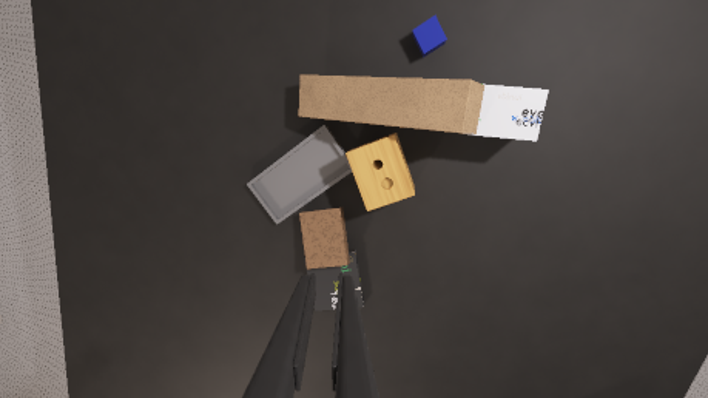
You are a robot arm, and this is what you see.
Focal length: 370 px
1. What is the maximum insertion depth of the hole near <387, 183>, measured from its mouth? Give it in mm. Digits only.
7
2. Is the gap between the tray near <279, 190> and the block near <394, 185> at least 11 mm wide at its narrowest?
No
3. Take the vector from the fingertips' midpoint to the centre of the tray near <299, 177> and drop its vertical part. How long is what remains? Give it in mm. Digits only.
118
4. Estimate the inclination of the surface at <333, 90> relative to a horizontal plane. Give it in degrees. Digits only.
26
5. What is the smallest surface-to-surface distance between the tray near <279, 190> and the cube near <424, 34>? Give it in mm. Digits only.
146
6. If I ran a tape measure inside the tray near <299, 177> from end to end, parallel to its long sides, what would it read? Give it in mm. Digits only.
128
